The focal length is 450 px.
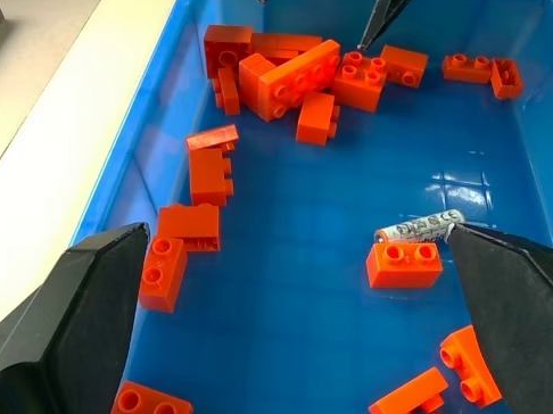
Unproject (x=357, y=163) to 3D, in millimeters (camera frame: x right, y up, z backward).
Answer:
(46, 25, -258)

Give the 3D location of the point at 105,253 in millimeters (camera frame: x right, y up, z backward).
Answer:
(-29, -8, -76)

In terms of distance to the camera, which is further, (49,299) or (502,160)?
(502,160)

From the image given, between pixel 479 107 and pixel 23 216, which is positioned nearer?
pixel 23 216

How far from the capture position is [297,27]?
0.994 ft

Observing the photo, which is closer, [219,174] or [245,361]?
[245,361]

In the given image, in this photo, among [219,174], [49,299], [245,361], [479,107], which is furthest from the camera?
[479,107]

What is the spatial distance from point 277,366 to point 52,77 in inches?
9.61

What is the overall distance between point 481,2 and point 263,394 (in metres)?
0.26

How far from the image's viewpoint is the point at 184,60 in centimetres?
24.5

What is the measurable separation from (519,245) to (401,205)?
0.539ft

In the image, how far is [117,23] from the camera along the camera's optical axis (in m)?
0.34

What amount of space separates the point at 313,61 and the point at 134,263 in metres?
0.21

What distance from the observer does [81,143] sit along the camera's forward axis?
26.6 cm

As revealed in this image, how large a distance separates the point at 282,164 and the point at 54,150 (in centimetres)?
13.6

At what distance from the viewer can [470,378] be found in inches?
7.15

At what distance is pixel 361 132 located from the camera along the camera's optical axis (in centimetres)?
27.2

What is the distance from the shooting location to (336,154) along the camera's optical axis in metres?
0.26

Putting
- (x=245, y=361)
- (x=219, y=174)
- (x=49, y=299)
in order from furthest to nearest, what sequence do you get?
(x=219, y=174) > (x=245, y=361) > (x=49, y=299)

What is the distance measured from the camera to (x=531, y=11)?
28.4 cm

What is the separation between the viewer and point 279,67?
0.26 m

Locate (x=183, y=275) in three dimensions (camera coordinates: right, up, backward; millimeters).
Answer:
(-44, -33, -212)

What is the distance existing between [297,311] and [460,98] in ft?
0.60
